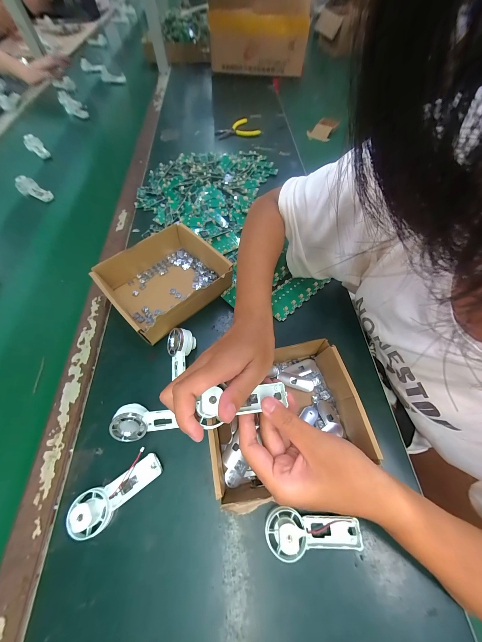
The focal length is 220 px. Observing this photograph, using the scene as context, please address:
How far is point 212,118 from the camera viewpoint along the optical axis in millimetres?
694

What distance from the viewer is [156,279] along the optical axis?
1.262 feet

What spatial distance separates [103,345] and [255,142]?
2.167 ft

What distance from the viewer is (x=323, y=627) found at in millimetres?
201

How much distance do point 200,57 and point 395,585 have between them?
4.918ft

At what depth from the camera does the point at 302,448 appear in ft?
0.575

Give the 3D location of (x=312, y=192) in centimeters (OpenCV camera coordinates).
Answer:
(9.0, -16.3, 28.1)

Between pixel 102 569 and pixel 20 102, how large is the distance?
1.178 meters

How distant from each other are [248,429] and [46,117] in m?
1.041

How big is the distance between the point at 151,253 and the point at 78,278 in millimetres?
619

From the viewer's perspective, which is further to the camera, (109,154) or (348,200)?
(109,154)

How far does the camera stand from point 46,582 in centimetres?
21.1

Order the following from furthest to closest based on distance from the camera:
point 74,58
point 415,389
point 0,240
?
point 74,58
point 0,240
point 415,389

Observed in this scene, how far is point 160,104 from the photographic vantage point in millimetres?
710

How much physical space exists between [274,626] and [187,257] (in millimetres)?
462

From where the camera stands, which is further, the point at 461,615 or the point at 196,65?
the point at 196,65

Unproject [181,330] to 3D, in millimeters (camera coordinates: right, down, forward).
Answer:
(-83, 14, 306)

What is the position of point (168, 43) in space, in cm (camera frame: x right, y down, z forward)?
(-26.2, -100.4, 80.0)

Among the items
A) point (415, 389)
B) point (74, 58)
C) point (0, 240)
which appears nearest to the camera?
point (415, 389)

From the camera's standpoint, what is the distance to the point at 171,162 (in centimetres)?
53.1

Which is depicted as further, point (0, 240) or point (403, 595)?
point (0, 240)

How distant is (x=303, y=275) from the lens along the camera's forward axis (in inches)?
14.78

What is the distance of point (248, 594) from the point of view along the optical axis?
0.209 meters
